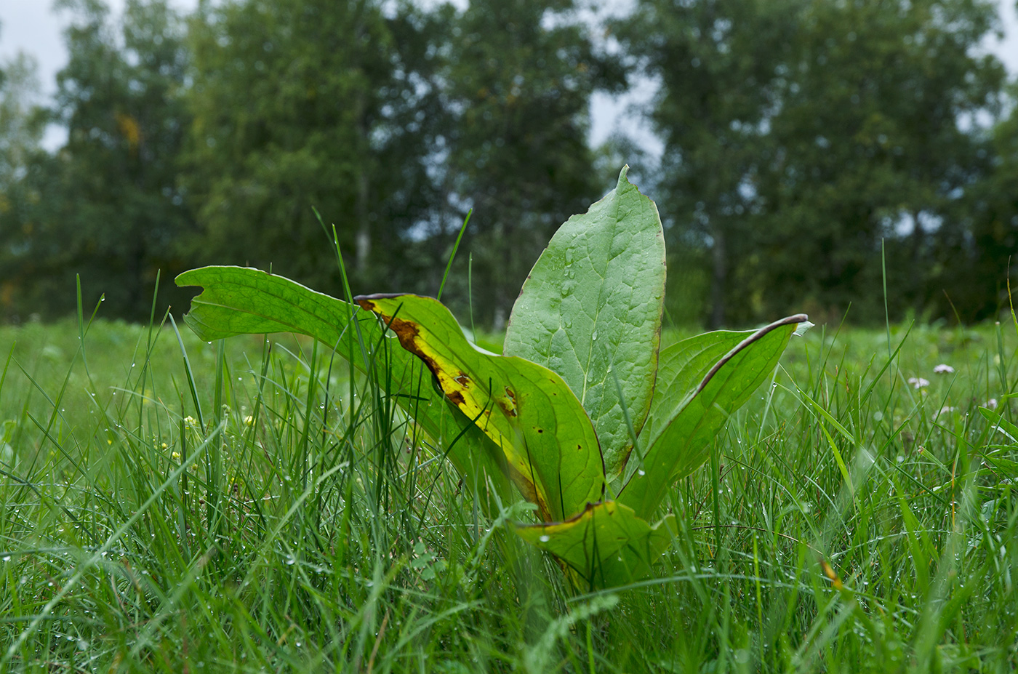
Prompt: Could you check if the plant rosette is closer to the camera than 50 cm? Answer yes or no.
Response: Yes.

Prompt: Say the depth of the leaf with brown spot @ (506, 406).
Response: 39.8 cm.

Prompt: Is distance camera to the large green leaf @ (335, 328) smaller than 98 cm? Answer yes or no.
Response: Yes.

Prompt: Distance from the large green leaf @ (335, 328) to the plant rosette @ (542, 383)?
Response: 12.7 cm.

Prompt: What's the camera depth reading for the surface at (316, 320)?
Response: 42.1 cm.

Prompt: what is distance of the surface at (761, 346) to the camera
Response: 38.9 cm.

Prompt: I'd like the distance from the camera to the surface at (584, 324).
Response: 43.8 cm.

